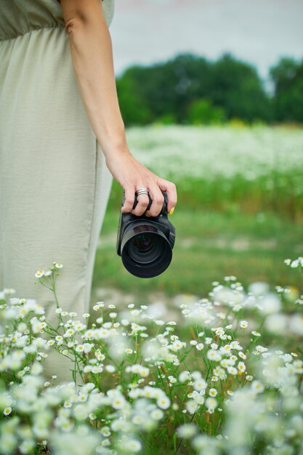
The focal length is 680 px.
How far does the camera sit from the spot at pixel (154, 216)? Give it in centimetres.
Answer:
107.9 cm
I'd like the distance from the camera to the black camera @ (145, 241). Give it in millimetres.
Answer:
1129 mm
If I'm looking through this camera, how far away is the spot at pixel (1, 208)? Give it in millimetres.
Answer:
1259 mm
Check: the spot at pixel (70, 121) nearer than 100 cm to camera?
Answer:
no
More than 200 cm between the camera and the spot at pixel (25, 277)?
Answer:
no
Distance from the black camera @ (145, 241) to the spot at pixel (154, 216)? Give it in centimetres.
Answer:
6.7 cm
